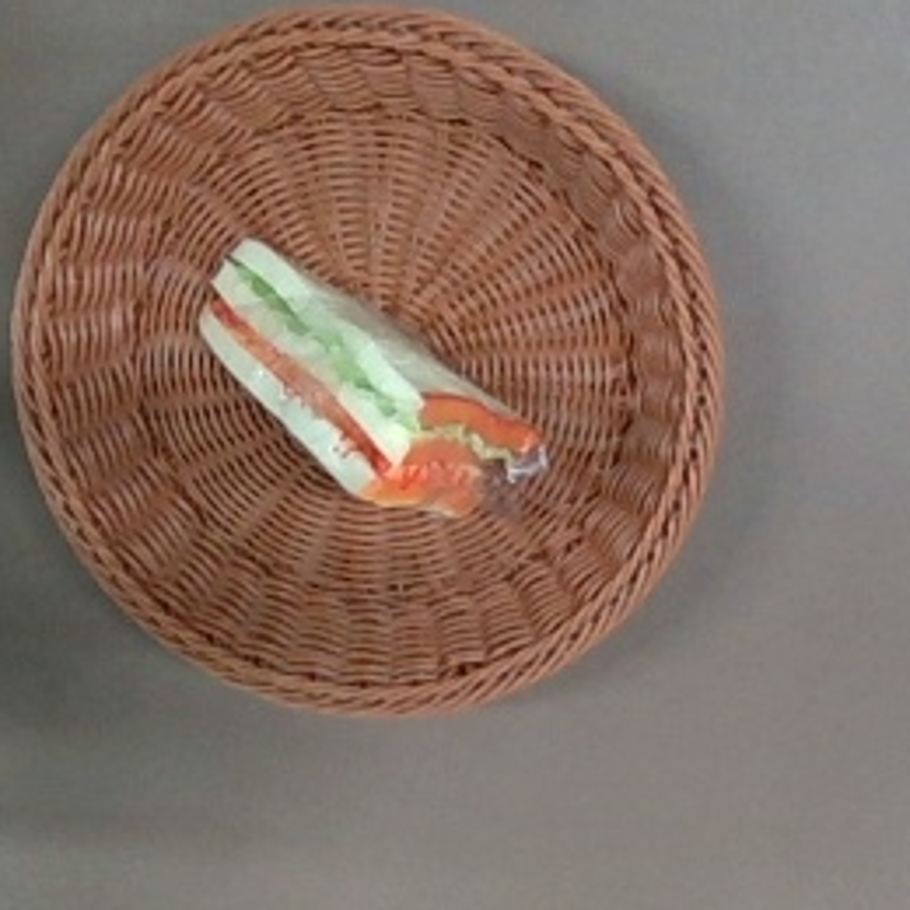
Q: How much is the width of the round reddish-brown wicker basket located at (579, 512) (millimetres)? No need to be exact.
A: 294 mm
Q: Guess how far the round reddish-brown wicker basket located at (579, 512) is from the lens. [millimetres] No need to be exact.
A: 608 mm
